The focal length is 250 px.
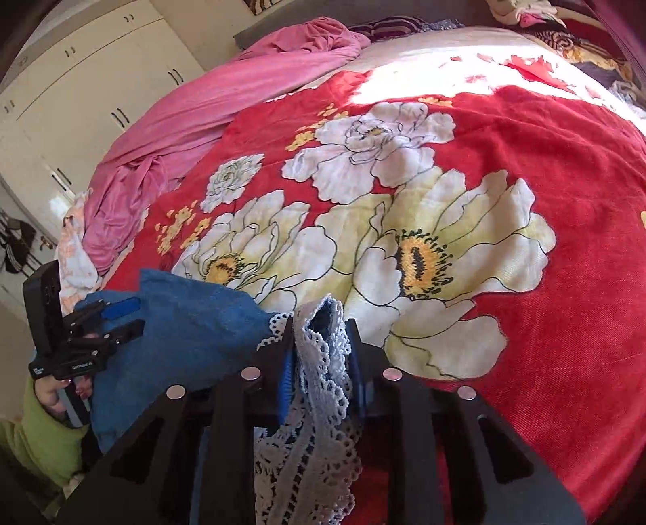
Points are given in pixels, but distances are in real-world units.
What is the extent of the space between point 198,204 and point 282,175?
158mm

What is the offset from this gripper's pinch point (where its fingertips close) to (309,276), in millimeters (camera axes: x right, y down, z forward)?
(-8, -30, 22)

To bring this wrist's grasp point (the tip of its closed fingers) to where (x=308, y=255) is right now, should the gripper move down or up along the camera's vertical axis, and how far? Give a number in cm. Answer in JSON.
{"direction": "up", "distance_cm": 4.3}

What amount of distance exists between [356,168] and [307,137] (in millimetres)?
114

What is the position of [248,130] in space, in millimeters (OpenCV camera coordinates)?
(-168, -316, 501)

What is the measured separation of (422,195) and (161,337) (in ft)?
0.72

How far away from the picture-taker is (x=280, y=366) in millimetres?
81

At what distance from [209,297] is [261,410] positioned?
0.393 feet

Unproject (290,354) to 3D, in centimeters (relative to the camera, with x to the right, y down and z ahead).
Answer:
(-1.2, 3.4, 9.1)

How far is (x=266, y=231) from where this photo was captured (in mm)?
197

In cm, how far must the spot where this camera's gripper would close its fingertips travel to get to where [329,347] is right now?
3.4

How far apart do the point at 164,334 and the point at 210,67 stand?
3.14m

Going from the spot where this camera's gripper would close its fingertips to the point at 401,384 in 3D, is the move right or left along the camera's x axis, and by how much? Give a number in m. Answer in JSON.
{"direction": "right", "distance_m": 0.025}

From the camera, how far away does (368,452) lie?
0.07m

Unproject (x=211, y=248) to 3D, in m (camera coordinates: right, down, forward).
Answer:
(-0.105, -0.016, 0.223)

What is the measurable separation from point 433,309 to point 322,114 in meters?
0.33

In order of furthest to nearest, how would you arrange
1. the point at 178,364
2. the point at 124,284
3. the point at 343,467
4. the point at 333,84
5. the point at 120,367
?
the point at 333,84, the point at 124,284, the point at 120,367, the point at 178,364, the point at 343,467

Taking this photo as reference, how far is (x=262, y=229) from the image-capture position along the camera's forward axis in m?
0.20

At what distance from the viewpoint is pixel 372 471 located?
0.07 meters

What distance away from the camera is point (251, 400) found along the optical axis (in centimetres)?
6.7

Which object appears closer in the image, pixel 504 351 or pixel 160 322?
pixel 504 351

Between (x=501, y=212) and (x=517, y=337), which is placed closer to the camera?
(x=517, y=337)

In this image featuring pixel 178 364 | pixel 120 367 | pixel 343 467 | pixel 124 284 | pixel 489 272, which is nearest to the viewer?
pixel 343 467

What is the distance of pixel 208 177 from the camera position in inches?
13.26

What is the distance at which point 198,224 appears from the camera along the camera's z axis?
0.27 m

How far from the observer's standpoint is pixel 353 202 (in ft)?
0.57

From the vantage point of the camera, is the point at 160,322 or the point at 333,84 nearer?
the point at 160,322
